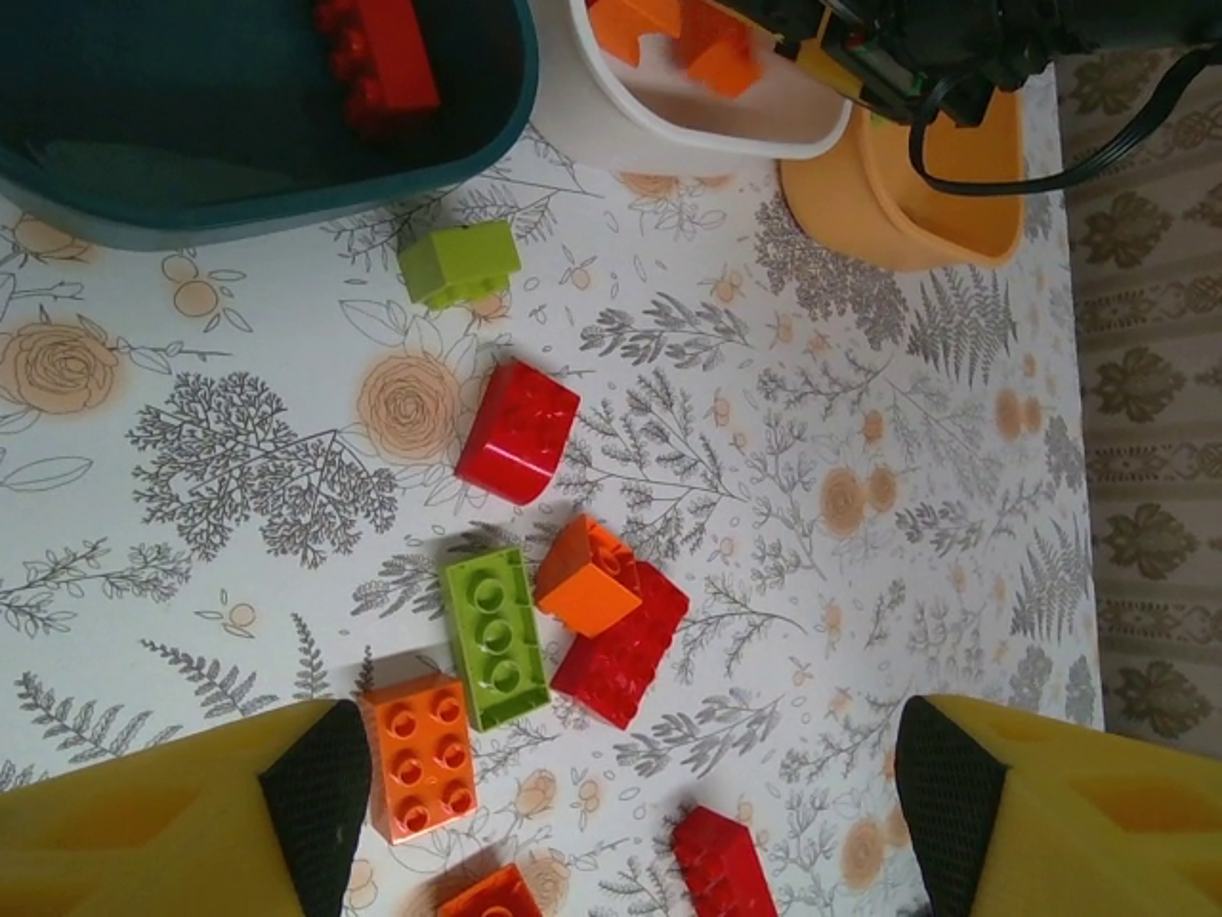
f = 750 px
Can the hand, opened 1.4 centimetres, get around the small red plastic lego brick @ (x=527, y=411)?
Nope

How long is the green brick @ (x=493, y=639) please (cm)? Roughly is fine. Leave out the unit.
6

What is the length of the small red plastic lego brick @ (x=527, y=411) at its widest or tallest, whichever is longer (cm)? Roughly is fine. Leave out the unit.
5

